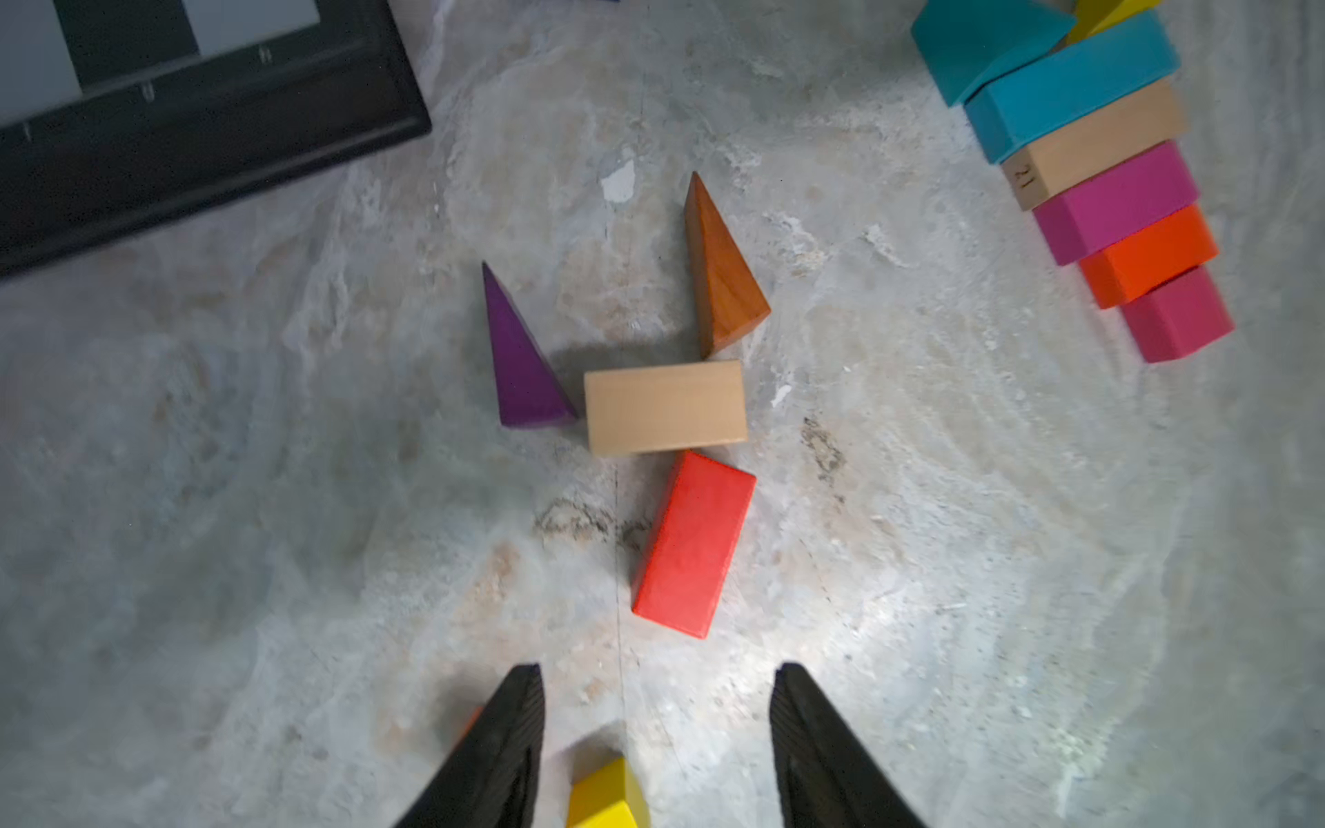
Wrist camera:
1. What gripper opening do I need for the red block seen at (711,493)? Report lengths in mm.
31
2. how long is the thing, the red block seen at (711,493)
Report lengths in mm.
60
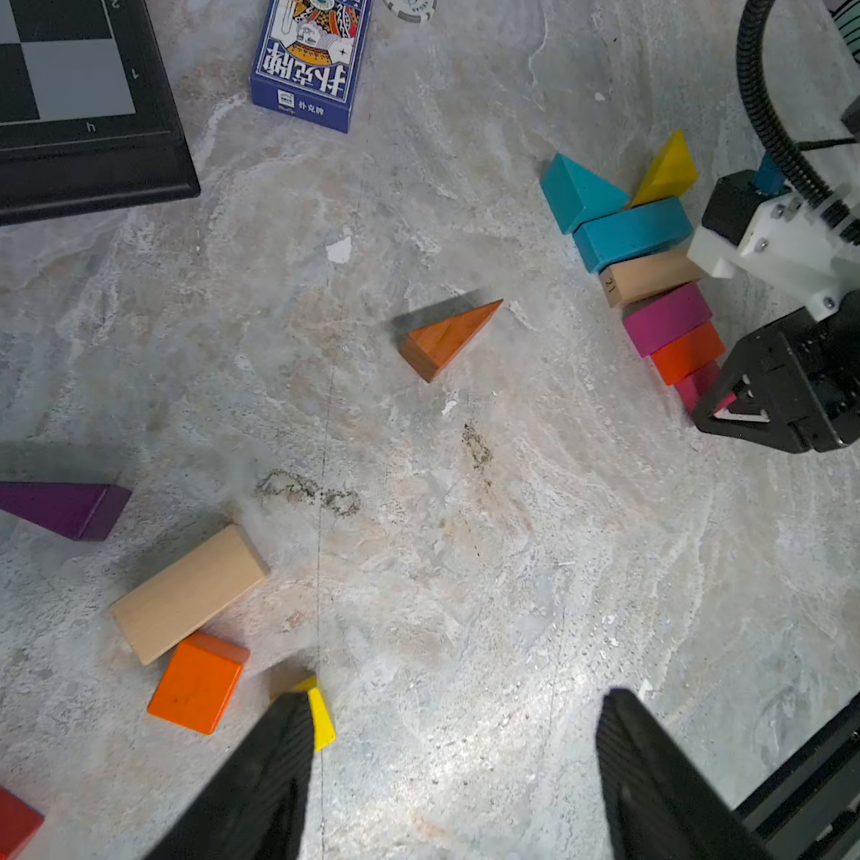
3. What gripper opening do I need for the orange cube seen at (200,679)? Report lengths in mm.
29
